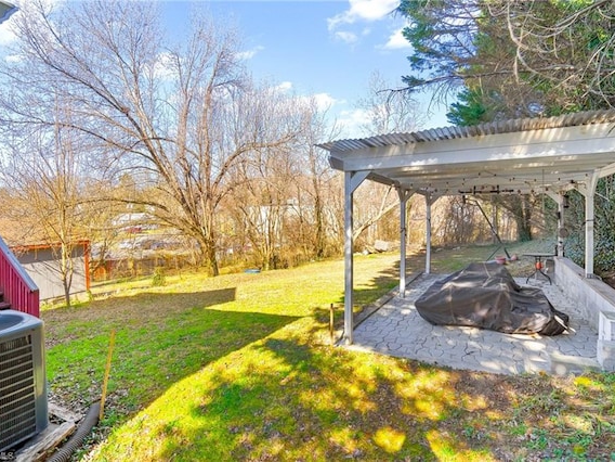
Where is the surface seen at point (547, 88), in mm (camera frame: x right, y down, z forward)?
(3555, -2108, 5097)

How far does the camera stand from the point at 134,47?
940 centimetres

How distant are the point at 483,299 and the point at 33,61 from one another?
10.9 meters

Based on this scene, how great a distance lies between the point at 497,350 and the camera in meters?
3.97

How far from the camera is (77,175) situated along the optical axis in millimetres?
8292

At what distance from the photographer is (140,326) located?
5.67m

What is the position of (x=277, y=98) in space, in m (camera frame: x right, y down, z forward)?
(-1.07, -4.79, 12.61)

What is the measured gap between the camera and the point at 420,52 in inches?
277

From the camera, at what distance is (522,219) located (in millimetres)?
15405

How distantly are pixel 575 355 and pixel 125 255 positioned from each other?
11.3 metres

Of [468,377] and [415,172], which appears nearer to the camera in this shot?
[468,377]

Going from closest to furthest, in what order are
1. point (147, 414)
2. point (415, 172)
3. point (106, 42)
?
1. point (147, 414)
2. point (415, 172)
3. point (106, 42)

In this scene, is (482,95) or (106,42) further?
(106,42)

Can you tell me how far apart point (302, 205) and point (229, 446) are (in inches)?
434

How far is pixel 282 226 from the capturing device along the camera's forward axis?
1284 centimetres

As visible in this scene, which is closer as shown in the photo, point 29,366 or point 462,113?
point 29,366

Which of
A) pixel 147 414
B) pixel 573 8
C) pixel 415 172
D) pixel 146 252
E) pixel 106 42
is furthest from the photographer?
pixel 146 252

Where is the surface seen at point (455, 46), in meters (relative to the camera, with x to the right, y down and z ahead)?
(2.80, -3.49, 6.54)

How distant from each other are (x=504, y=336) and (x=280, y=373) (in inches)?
113

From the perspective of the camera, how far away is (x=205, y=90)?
34.4ft

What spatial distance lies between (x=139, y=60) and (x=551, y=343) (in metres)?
11.0

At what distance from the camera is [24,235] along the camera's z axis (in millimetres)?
7967

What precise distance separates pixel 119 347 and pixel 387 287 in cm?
520
